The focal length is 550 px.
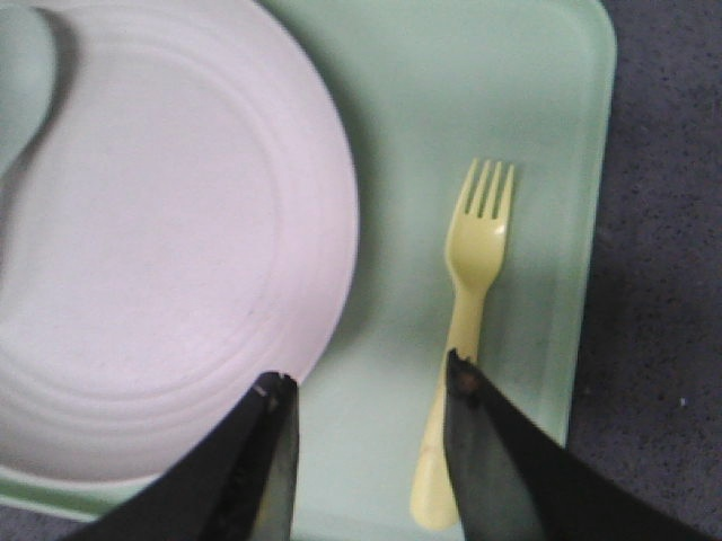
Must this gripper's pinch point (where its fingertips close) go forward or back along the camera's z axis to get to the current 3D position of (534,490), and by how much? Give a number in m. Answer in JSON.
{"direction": "back", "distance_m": 0.047}

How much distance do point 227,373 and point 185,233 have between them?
0.065 metres

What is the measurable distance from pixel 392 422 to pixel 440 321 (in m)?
0.049

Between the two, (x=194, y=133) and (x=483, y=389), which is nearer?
(x=483, y=389)

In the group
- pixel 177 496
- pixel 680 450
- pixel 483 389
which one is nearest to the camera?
pixel 177 496

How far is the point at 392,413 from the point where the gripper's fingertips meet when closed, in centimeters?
13.4

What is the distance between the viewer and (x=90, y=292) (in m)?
0.253

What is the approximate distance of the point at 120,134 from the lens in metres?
0.255

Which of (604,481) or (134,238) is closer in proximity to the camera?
(604,481)

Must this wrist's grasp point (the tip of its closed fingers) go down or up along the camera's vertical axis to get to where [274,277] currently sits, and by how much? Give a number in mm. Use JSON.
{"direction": "up", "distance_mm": 23}

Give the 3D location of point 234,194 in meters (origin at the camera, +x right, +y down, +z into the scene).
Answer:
(-0.056, -0.028, 0.251)

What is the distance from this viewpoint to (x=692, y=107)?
0.802 feet

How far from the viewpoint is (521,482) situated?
0.072 meters

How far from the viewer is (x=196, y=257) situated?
0.823ft

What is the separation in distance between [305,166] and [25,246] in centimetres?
13.3

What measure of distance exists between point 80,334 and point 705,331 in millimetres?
274

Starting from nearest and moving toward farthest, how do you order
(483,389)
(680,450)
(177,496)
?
(177,496) → (483,389) → (680,450)

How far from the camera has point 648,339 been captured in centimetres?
24.1

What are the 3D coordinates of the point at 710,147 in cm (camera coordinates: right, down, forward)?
(15.3, -4.8, 24.3)

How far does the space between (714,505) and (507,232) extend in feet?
0.474

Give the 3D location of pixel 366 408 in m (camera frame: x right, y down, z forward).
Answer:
(0.004, 0.067, 0.246)

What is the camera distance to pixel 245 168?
0.824ft

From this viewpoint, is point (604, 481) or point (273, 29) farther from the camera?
point (273, 29)

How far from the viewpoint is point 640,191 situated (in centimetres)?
24.5

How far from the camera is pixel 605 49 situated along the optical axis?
0.238 metres

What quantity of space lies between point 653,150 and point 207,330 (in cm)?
21.2

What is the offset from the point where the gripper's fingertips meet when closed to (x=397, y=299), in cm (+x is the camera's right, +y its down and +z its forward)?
(1.5, -1.3, 13.1)
